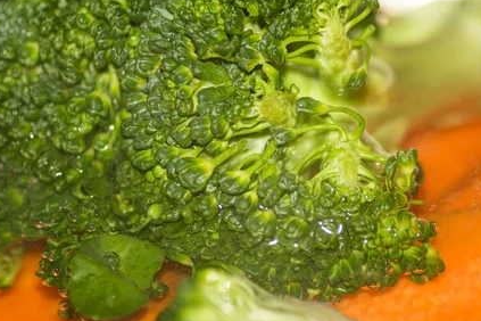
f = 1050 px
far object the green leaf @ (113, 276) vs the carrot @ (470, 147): carrot
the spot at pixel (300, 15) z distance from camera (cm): 14
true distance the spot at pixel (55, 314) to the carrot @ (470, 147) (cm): 7
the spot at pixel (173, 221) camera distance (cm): 14
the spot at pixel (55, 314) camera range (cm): 15
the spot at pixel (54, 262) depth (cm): 15
